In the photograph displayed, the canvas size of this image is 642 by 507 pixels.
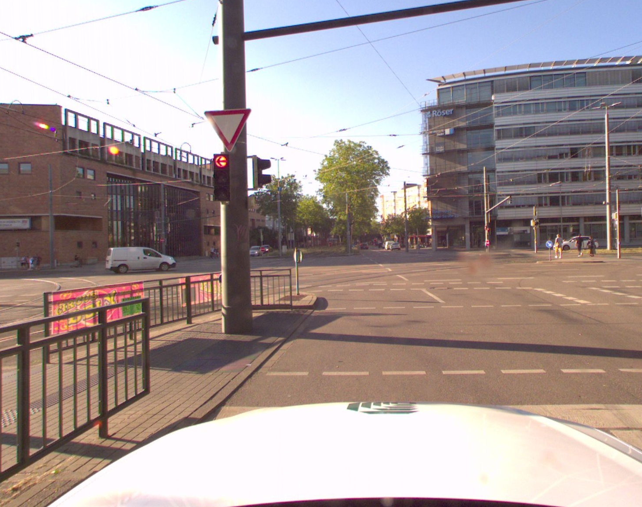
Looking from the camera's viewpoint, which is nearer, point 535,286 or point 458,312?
point 458,312

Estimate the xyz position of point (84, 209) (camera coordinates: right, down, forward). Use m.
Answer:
(-31.15, -5.92, 61.82)

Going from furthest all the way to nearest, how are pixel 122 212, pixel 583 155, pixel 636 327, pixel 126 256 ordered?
1. pixel 122 212
2. pixel 583 155
3. pixel 126 256
4. pixel 636 327

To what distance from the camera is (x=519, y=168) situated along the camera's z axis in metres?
55.8

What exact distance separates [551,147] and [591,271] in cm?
4468

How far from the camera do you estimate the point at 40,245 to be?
57973 millimetres

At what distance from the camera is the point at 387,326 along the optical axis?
7.77 m

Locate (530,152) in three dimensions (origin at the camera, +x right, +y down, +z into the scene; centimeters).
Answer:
(2939, -1390, 5531)

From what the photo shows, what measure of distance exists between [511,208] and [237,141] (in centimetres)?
5654

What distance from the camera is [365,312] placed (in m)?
9.49

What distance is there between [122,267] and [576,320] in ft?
99.4

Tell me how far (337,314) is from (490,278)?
9.47 meters

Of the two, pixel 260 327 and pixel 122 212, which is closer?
pixel 260 327

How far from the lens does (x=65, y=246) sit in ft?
193

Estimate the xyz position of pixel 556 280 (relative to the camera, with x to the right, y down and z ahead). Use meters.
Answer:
(8.96, 1.00, 14.99)

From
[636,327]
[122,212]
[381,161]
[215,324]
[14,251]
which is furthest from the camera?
[381,161]

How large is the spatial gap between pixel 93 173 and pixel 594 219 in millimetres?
70113

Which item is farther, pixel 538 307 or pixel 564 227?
pixel 564 227

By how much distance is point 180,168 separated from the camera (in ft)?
271

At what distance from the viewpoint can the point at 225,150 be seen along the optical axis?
7365 millimetres

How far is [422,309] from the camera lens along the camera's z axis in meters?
9.43

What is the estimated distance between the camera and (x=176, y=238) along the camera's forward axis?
6495 cm

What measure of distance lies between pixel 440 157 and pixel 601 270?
46.8 m
